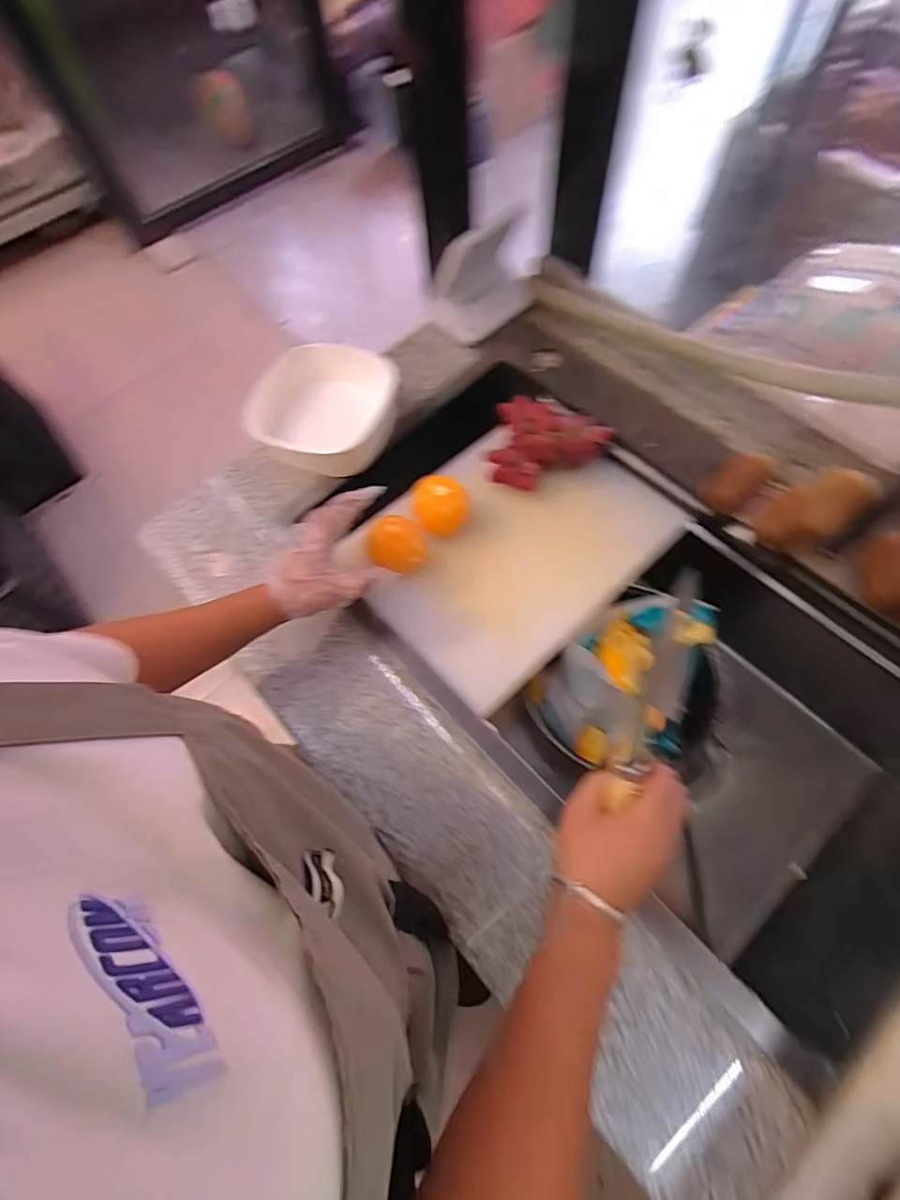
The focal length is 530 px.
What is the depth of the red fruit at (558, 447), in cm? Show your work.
Edge pixels: (490, 452), (603, 451)
True size ~ 14.0 cm
Apparent size = sqrt((603 - 490)**2 + (452 - 451)**2) = 113 px
Distance from the camera = focal length * true size / apparent size = 530 * 14.0 / 113 = 65.7 cm
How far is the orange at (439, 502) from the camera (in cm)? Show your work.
Edge pixels: (439, 474), (439, 537)
True size ~ 7.3 cm
Apparent size = 537 - 474 = 63 px
Distance from the camera = focal length * true size / apparent size = 530 * 7.3 / 63 = 61.4 cm
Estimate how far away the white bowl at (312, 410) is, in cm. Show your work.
Edge pixels: (242, 410), (396, 410)
True size ~ 19.6 cm
Apparent size = 396 - 242 = 154 px
Distance from the camera = focal length * true size / apparent size = 530 * 19.6 / 154 = 67.5 cm
